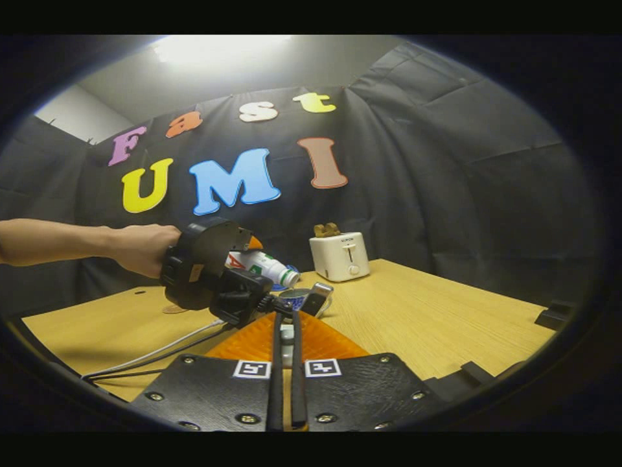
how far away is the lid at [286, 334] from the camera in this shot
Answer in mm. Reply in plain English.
The lid at [286, 334] is at a depth of 104 millimetres.

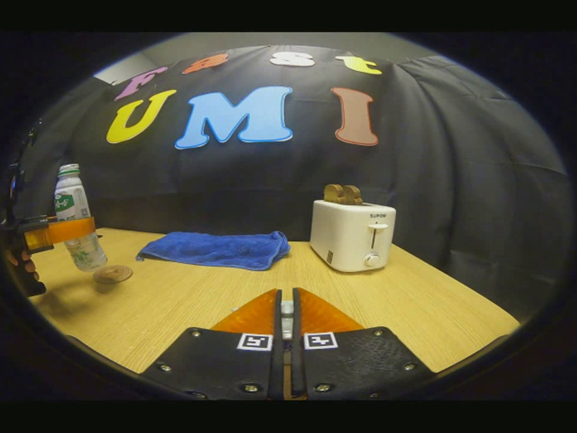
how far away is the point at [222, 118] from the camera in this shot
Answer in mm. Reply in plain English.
The point at [222, 118] is at a depth of 433 millimetres.

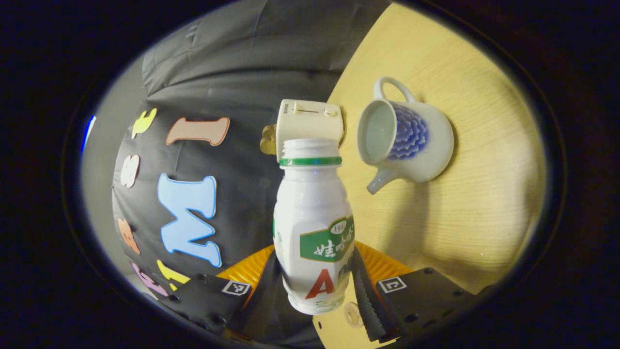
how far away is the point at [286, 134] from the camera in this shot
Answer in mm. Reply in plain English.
The point at [286, 134] is at a depth of 341 millimetres.

